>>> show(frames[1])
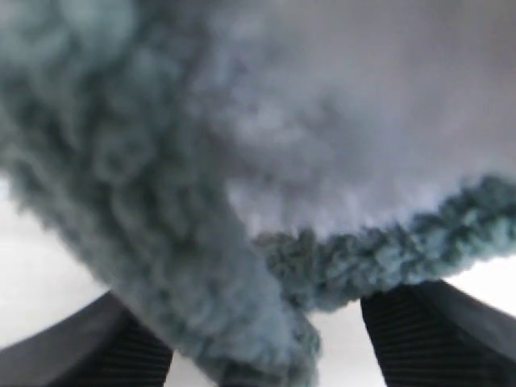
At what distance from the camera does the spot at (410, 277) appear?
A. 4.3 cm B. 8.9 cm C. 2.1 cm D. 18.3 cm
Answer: B.
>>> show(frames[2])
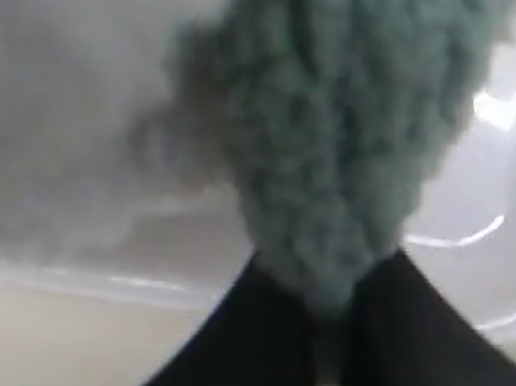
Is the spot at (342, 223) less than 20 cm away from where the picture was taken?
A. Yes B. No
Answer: A.
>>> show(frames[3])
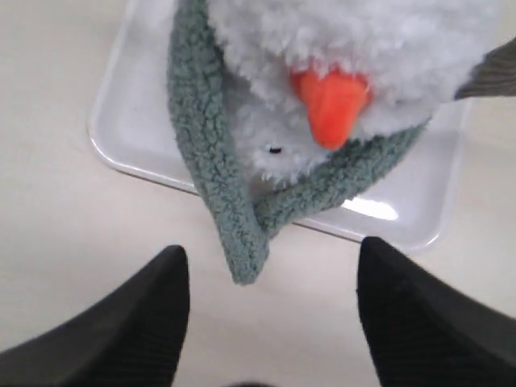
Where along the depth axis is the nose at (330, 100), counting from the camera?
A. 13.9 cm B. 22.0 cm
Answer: A.
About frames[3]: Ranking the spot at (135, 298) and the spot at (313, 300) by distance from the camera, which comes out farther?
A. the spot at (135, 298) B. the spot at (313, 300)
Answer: B.
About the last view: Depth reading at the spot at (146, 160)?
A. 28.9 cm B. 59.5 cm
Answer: A.
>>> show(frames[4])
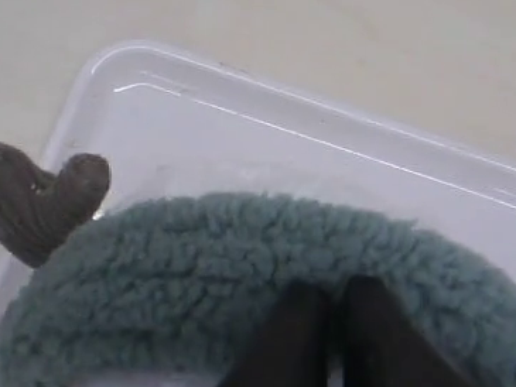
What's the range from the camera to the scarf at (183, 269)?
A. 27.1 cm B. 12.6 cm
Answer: B.
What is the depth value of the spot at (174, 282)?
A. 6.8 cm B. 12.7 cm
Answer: B.
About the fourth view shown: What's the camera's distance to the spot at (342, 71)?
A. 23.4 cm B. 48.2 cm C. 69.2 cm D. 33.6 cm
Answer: D.
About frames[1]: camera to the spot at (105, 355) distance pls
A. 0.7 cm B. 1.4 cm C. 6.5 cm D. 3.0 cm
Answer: C.
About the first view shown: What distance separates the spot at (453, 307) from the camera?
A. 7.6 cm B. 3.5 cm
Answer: A.
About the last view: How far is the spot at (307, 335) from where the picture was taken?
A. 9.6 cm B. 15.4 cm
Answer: A.
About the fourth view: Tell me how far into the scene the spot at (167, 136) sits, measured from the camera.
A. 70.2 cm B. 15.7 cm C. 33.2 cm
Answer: C.
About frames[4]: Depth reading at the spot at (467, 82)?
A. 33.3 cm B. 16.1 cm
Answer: A.
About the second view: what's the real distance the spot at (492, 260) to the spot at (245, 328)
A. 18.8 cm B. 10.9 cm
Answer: B.
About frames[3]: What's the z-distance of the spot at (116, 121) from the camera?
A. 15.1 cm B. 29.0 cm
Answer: B.
